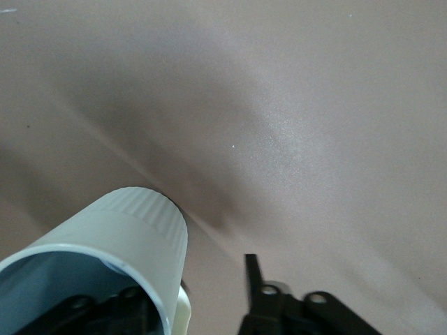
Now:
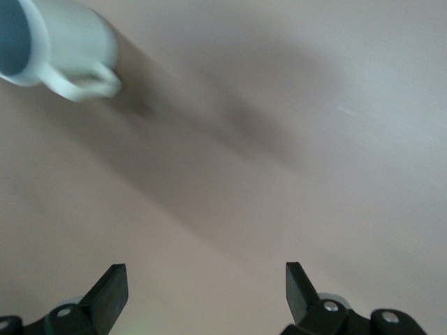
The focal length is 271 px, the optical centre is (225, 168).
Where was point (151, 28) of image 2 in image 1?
out of view
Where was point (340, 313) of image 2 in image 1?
on the gripper
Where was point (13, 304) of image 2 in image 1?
out of view
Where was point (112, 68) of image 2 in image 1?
out of view
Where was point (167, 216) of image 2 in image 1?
out of view
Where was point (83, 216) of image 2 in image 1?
out of view
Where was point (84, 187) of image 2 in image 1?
out of view
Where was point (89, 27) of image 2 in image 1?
out of view
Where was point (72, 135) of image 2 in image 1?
out of view
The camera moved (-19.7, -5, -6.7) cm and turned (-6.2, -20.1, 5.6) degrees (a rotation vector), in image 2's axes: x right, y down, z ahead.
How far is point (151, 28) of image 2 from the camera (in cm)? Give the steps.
Match in image 1: out of view, so can't triangulate
Depth by eye ≈ 28.9 cm
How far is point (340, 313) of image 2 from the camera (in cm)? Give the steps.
Match in image 1: it moves with the camera, so can't triangulate
Depth by eye ≈ 10.0 cm
